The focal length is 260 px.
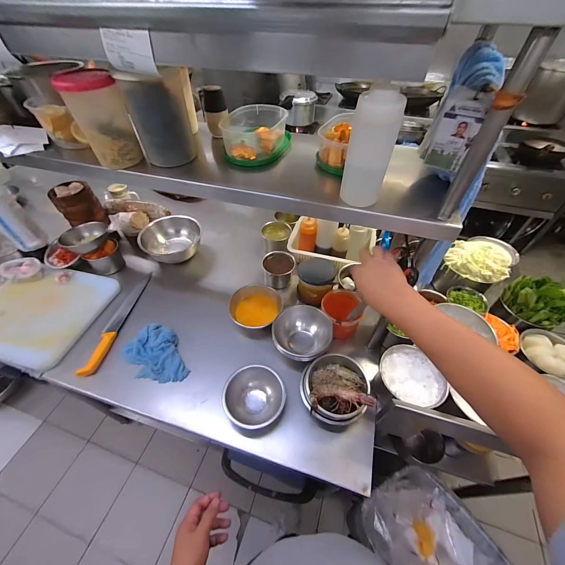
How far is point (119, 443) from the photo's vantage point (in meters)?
1.303

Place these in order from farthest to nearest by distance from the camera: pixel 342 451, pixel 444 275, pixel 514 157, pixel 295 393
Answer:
pixel 514 157, pixel 444 275, pixel 295 393, pixel 342 451

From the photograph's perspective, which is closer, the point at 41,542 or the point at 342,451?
the point at 342,451

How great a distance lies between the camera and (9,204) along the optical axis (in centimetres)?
86.8

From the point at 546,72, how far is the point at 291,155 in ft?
7.090

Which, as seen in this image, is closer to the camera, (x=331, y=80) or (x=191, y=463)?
(x=191, y=463)

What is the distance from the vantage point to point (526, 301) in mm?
736

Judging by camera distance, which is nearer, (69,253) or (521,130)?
(69,253)

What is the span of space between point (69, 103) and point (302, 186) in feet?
1.538

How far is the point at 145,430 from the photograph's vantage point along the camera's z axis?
4.395 feet

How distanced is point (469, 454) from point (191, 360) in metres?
0.912

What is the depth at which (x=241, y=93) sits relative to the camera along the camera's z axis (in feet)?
6.530

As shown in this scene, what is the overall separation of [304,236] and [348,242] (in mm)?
165

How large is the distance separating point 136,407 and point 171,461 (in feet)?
2.153

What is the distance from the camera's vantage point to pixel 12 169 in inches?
54.55

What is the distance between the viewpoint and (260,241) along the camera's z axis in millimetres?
1122

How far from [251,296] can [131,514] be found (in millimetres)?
1152

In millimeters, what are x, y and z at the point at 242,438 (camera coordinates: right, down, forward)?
(-101, 397, 670)

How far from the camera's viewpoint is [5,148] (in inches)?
23.22

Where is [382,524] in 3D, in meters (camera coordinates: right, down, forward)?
(0.308, 0.744, 0.810)

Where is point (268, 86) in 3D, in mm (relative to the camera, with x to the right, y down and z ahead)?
(-109, -1584, 2129)

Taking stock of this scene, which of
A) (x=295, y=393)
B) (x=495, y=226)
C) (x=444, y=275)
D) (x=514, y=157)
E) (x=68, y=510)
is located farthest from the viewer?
(x=495, y=226)

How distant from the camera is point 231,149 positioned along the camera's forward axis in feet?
1.896
